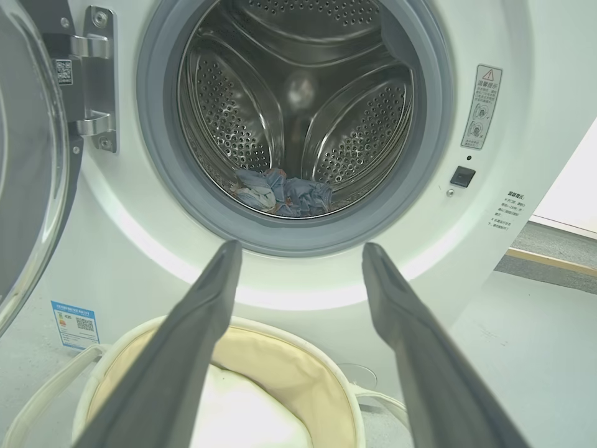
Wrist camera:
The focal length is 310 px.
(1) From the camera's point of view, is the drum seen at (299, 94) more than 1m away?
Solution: no
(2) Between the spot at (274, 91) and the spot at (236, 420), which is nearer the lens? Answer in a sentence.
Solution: The spot at (236, 420) is closest.
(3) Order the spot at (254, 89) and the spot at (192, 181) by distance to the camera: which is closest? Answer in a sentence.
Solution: It looks like the spot at (192, 181) is nearer.
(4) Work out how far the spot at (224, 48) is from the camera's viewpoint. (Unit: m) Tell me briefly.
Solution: Approximately 0.590m.
